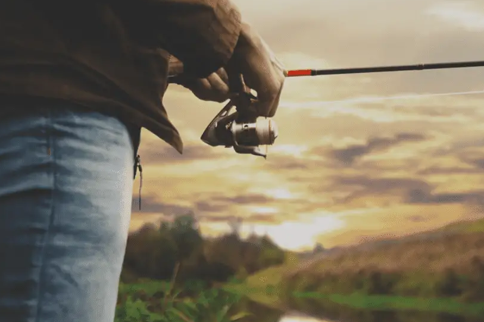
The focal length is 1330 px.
Q1. What's the depth of the spinning reel seen at (241, 126) in this frame?
A1. It's 1.70 meters away.

Q2. What's the depth of pixel (191, 41) in this frame?
A2. It's 1.38 meters away.

Q3. What's the depth of the zipper pull seen at (140, 177) in this frame?
A3. It's 1.57 meters away.

Q4. What's the depth of pixel (208, 37) in this frame?
A4. It's 1.39 meters away.

Q5. What's the depth of pixel (103, 279) in this frame?
A5. It's 1.30 meters away.

Q6. What's the depth of pixel (127, 135) in this frame?
A6. It's 1.34 meters away.

